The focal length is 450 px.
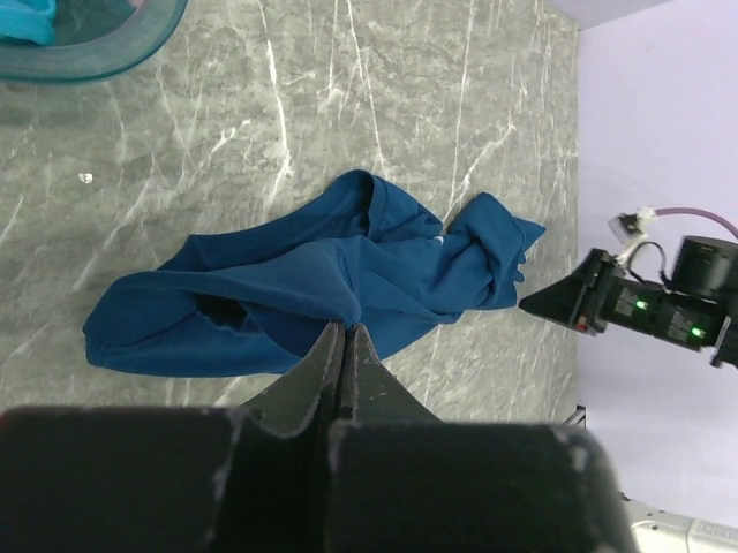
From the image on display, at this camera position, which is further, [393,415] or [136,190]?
[136,190]

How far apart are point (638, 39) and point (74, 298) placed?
0.887 meters

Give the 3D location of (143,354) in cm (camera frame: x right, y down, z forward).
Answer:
(-13.9, 4.7, 27.9)

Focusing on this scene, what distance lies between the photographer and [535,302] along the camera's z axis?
1.927 feet

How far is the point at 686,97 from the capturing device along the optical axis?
0.708m

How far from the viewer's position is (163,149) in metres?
0.296

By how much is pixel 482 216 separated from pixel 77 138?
41.4 cm

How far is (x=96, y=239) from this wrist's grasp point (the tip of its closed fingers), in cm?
20.5

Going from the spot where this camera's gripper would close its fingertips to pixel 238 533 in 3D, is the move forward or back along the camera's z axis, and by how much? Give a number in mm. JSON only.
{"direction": "back", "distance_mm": 110}

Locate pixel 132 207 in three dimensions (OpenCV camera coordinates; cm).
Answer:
(-14.9, -4.5, 28.5)

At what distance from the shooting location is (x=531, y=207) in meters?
0.679

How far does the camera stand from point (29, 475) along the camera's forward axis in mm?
31

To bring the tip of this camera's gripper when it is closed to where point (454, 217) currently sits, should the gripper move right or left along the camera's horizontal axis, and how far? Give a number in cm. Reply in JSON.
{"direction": "right", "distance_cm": 11.0}

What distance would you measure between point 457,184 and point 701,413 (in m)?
0.613

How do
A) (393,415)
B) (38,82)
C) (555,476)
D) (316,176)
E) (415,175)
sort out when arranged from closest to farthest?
(555,476), (393,415), (38,82), (316,176), (415,175)

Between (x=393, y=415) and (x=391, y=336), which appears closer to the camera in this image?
(x=393, y=415)

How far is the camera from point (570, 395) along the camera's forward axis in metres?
0.842

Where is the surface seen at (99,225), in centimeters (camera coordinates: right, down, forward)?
(-16.3, -3.3, 27.3)

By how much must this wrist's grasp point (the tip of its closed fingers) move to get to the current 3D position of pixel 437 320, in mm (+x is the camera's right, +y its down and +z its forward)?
(74, 23, 292)

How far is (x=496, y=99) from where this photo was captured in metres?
0.590

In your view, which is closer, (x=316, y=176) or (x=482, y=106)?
(x=316, y=176)

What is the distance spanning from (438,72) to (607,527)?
536mm

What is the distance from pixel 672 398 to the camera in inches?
30.89

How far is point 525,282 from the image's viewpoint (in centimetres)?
68.0

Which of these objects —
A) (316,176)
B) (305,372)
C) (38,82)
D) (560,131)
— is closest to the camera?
(305,372)

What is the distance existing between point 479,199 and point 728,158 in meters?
0.446

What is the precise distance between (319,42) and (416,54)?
13.4 cm
